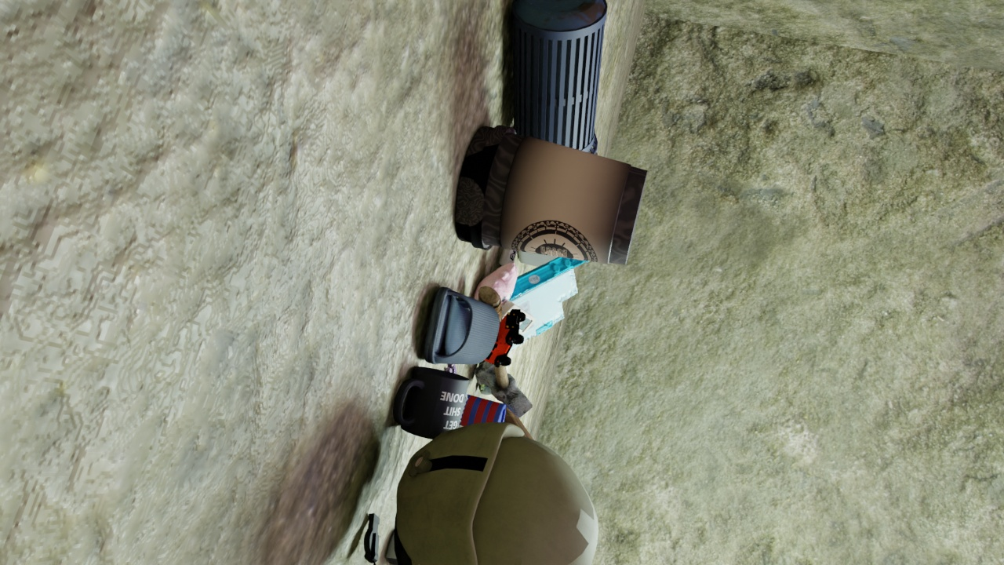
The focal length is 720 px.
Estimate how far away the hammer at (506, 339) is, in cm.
118.9
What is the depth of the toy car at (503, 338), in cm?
106.4
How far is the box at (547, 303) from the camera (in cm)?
133.1
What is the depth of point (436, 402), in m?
0.858
